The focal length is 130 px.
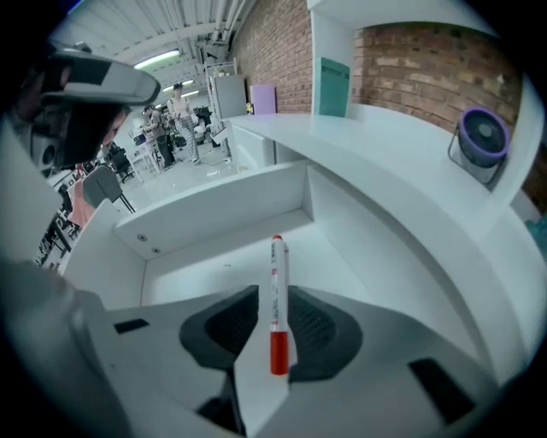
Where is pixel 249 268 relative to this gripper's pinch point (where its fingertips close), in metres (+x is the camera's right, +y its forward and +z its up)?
(-0.024, 0.046, -0.004)

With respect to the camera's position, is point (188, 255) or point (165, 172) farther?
point (165, 172)

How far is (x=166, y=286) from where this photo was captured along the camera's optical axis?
0.13 m

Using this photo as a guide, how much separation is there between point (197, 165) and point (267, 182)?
297.1 centimetres

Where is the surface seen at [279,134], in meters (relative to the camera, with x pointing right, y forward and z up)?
(0.005, 0.106, 0.081)

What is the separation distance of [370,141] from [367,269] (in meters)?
0.12

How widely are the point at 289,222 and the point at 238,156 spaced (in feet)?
1.20

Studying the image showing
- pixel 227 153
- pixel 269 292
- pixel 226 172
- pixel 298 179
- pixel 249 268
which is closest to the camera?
pixel 269 292

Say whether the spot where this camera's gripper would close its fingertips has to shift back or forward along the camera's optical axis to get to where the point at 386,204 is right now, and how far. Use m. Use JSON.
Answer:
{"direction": "back", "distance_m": 0.066}

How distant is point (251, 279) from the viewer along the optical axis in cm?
14.2

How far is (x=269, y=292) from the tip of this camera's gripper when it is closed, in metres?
0.04

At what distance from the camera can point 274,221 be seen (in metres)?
0.20

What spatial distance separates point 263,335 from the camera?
10.0 cm

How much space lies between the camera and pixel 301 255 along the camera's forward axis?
162 millimetres

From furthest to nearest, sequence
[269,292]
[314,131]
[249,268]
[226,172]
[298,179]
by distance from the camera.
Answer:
[226,172] > [298,179] > [249,268] > [269,292] > [314,131]

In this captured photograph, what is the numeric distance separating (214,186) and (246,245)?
0.284 feet

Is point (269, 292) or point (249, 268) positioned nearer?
point (269, 292)

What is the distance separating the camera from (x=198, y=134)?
322.7cm

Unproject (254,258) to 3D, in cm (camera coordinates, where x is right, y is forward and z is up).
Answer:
(-2.6, 16.1, -4.7)

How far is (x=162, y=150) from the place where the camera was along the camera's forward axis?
7.750 feet

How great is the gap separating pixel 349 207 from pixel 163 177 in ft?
11.14

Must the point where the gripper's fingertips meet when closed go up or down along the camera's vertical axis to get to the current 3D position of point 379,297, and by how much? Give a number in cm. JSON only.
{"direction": "down", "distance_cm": 2.5}

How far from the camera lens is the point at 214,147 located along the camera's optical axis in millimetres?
3032

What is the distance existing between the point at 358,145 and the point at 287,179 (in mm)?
112

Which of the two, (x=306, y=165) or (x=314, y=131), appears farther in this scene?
(x=306, y=165)

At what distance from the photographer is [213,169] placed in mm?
2125

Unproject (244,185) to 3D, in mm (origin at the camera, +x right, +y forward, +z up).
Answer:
(-37, 152, 45)
